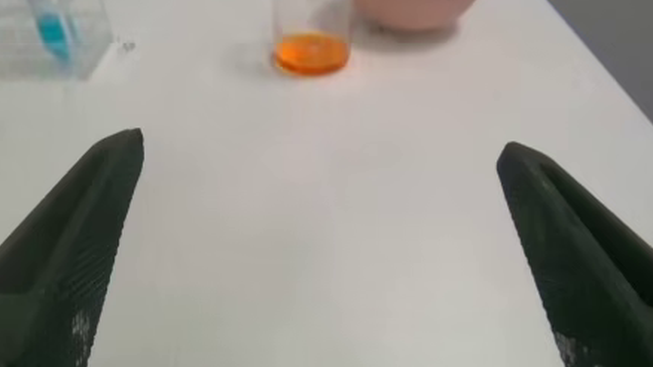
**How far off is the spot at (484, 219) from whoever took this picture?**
Approx. 328 mm.

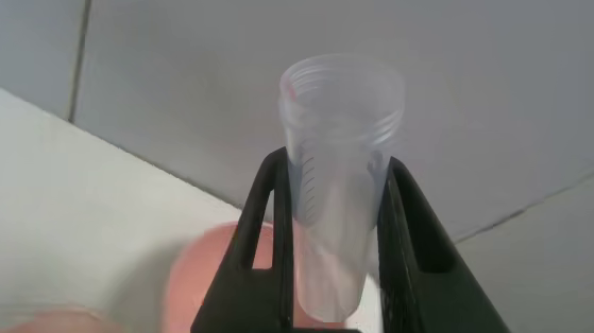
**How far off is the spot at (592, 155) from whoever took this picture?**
Approx. 265 mm.

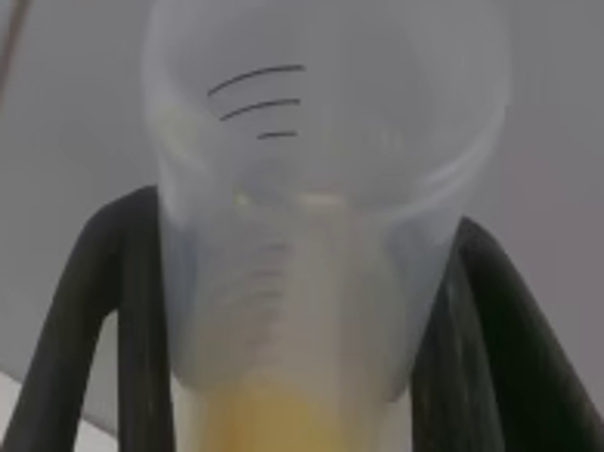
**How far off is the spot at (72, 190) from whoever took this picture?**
Approx. 350 mm.

